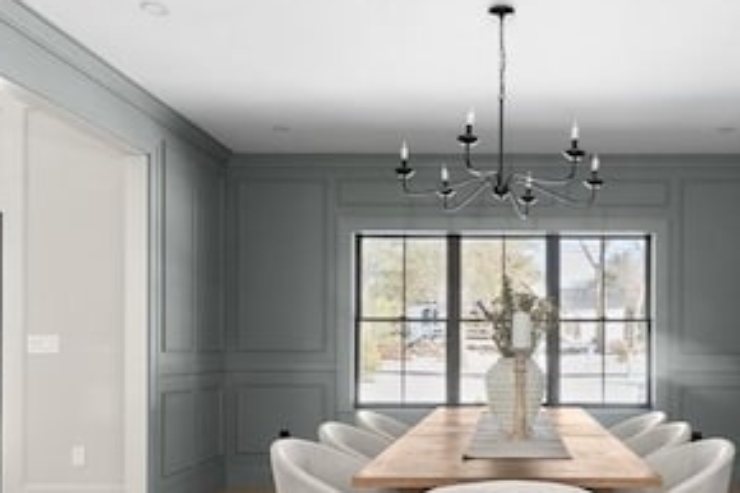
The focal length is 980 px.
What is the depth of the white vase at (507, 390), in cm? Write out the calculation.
Endpoints: (532, 354), (532, 436)
Actual size ≈ 34.8 cm
Size in pixels = 436 - 354 = 82 px
Distance from the camera = focal length · actual size / size in pixels = 980 · 34.8 / 82 = 415.9 cm
